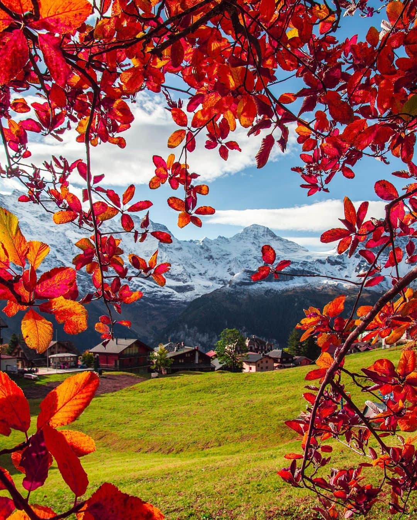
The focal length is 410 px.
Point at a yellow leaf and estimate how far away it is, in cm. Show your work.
Location: (36, 331)
Opposite edges: (29, 308), (43, 351)
Apparent size = √((43 - 29)² + (351 - 308)²) = 45 px
Physical size ≈ 6.5 cm
Depth = focal length · physical size / apparent size = 410 · 6.5 / 45 = 59.2 cm
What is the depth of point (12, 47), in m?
0.574
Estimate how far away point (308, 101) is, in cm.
61.5
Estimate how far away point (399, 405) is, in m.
0.635
